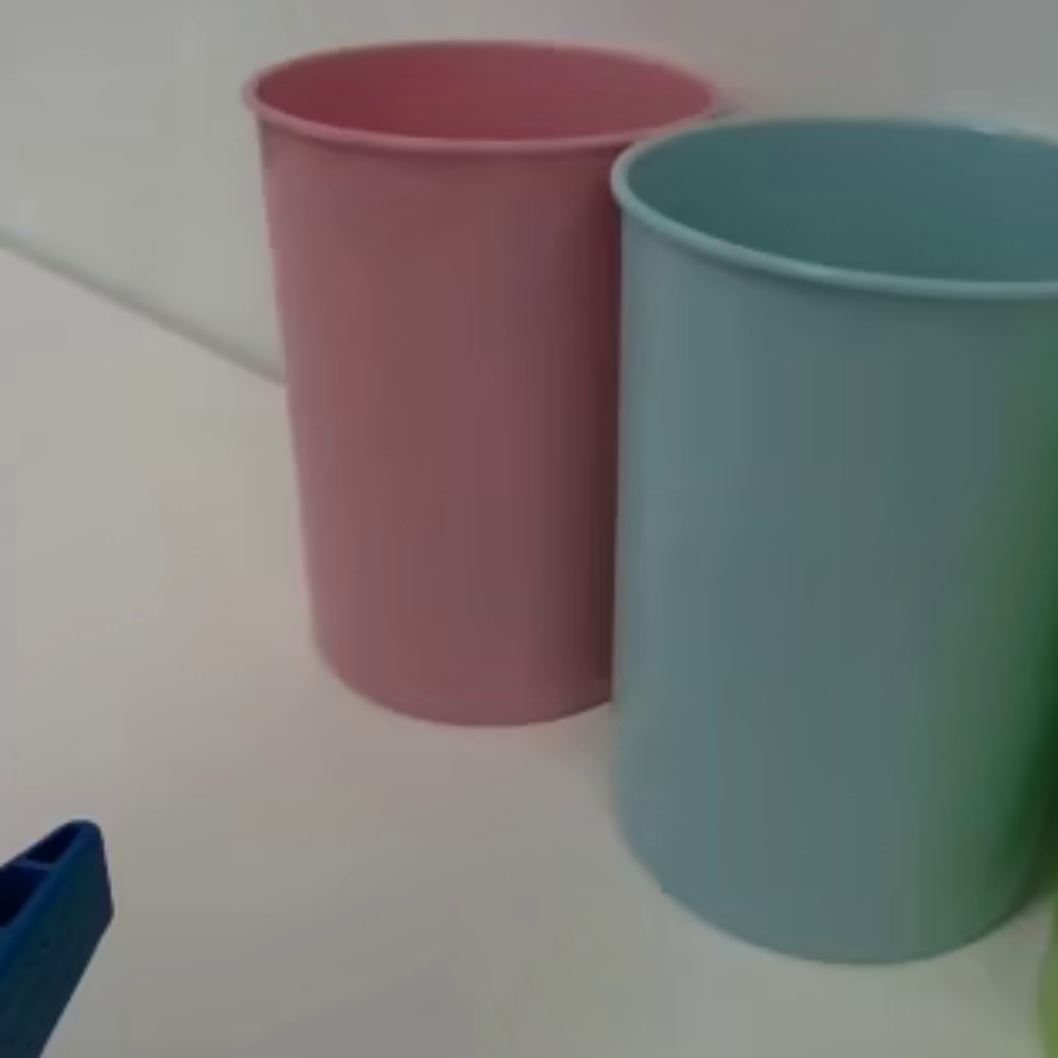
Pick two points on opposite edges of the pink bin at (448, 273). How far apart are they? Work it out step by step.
Real size ≈ 26.2 cm
Opposite edges: (480, 45), (480, 720)
Size in pixels = 720 − 45 = 675 px
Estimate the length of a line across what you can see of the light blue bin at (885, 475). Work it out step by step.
Real size ≈ 26.3 cm
Opposite edges: (913, 122), (913, 955)
Size in pixels = 955 − 122 = 833 px
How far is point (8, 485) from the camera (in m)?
0.664
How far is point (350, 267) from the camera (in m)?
0.419
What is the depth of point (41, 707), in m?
0.509
